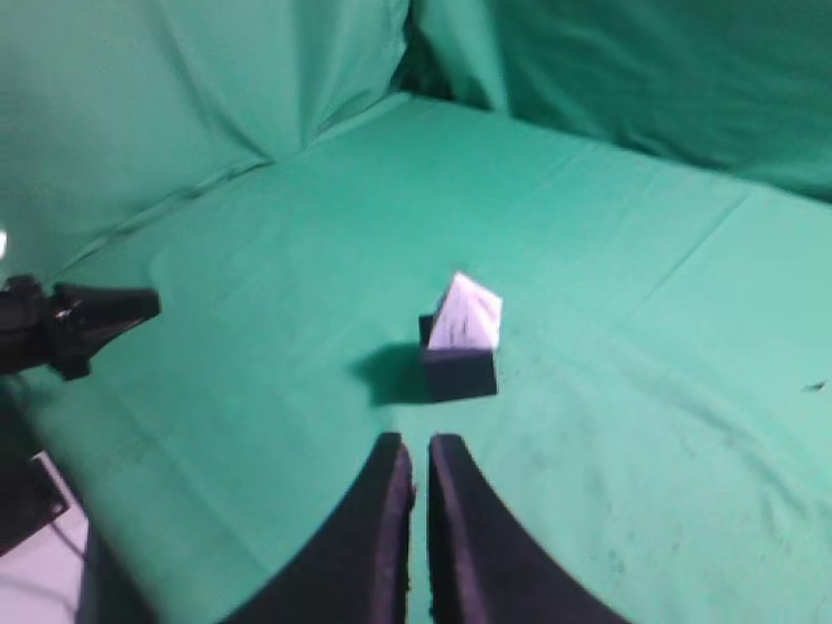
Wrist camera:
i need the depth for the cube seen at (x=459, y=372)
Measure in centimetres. Its depth is about 54.2 centimetres.
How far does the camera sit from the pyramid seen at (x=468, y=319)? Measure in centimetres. It's roughly 53.0 centimetres from the lens.
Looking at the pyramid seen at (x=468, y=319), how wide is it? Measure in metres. About 0.054 metres.
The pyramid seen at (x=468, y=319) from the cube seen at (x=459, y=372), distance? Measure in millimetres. I get 48 millimetres.
